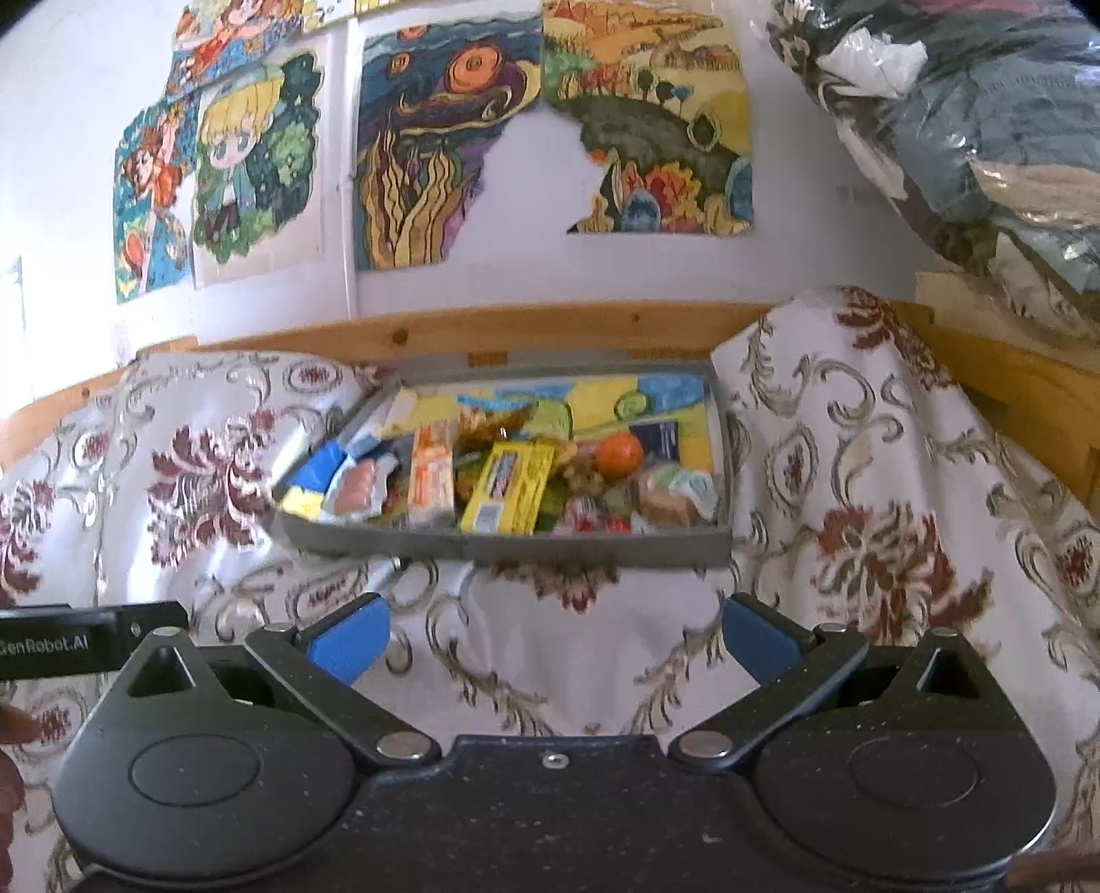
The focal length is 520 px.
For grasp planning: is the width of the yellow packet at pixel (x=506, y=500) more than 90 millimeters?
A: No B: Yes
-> A
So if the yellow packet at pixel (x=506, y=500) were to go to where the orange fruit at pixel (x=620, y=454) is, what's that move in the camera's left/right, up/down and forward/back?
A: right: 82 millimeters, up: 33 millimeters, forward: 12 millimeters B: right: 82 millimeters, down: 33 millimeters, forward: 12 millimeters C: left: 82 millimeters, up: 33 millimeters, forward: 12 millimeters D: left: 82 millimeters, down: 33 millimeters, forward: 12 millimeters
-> A
